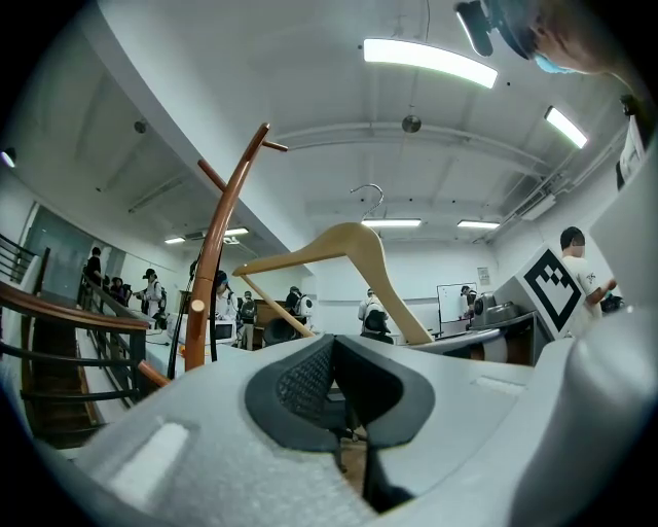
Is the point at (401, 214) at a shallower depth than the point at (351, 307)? Yes.
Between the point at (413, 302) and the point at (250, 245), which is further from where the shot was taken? The point at (250, 245).
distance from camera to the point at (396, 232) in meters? About 3.70 m.
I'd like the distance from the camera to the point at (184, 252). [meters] About 5.11 m.
